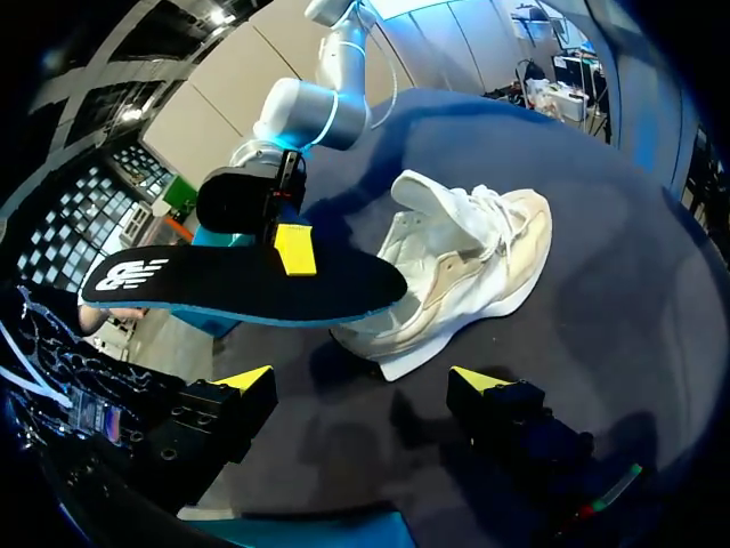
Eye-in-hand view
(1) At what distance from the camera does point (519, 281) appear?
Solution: Depth: 0.202m.
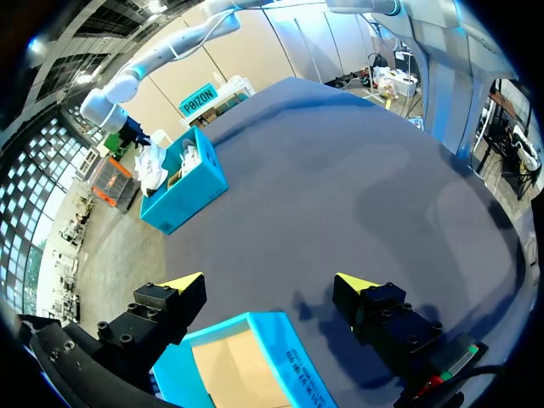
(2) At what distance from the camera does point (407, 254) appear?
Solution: Depth: 0.276m.
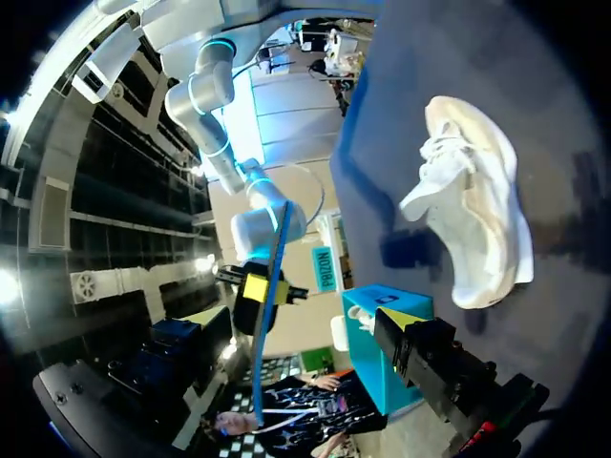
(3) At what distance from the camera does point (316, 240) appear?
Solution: Depth: 2.339m.
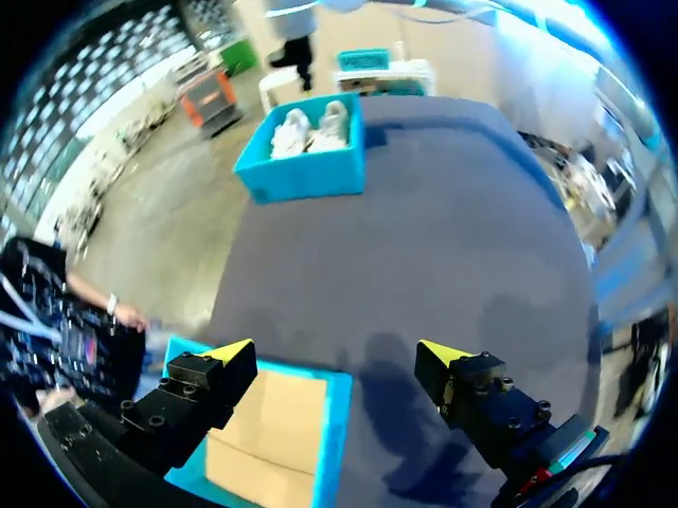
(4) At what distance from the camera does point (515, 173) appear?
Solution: Depth: 0.481m.
